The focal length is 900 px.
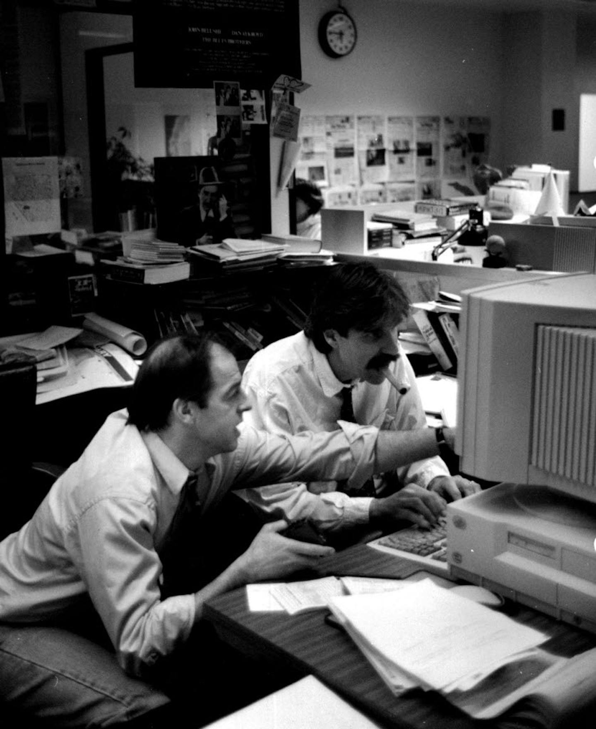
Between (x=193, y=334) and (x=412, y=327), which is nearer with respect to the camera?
(x=193, y=334)

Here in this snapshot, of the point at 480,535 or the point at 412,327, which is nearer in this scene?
the point at 480,535

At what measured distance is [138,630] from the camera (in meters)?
1.59

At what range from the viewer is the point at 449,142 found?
22.6ft

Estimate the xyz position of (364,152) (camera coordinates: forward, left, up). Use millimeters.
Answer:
(6289, -464, 1482)

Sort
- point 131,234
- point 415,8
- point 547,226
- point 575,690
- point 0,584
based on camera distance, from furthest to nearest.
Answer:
1. point 415,8
2. point 131,234
3. point 547,226
4. point 0,584
5. point 575,690

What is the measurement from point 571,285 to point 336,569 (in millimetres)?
665

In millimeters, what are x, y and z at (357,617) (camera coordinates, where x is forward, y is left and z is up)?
(1354, -90, -382)

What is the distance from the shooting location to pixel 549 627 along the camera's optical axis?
4.56 feet

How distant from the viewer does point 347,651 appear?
1363 mm

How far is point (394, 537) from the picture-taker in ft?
5.98

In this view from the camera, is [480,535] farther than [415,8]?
No

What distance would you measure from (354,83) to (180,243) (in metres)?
2.77

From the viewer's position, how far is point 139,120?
13.6 ft

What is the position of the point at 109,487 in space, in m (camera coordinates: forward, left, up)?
(1.64, 0.34, -0.23)

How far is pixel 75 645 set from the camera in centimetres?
169

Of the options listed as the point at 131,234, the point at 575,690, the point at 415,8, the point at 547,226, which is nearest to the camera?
the point at 575,690

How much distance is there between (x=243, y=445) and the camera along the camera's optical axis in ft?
6.68

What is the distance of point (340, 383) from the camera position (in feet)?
7.89

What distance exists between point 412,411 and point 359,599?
1157mm

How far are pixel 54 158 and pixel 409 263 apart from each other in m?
1.47

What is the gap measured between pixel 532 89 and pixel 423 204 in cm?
286

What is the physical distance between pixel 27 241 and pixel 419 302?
1548 millimetres
